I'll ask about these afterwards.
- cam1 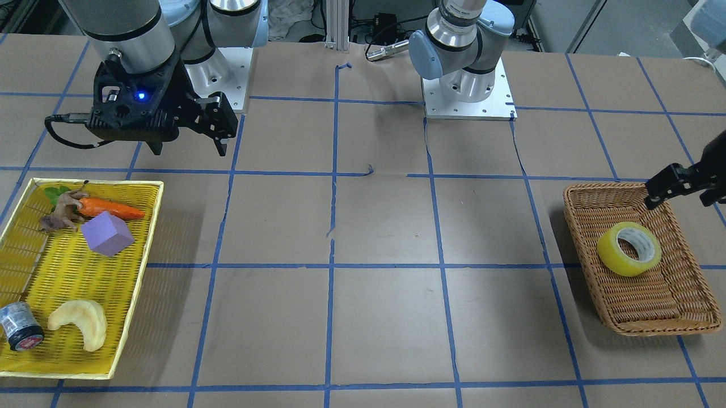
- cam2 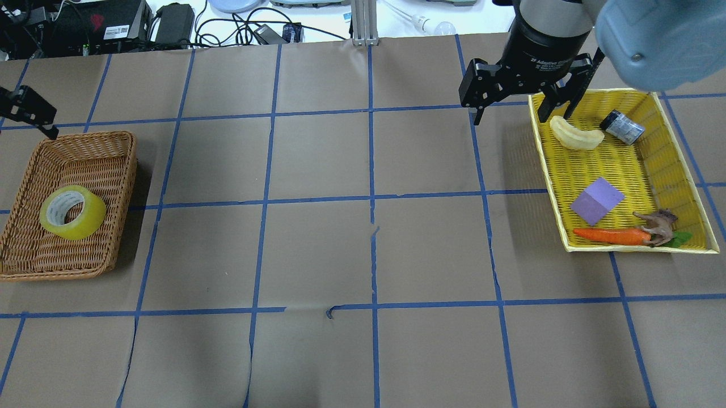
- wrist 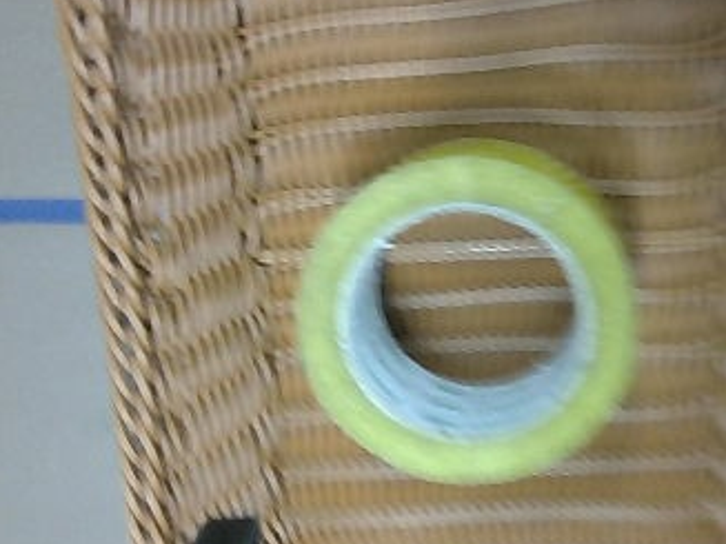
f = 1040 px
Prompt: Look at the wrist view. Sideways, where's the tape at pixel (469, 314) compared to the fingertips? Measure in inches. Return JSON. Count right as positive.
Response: {"right_in": -1}

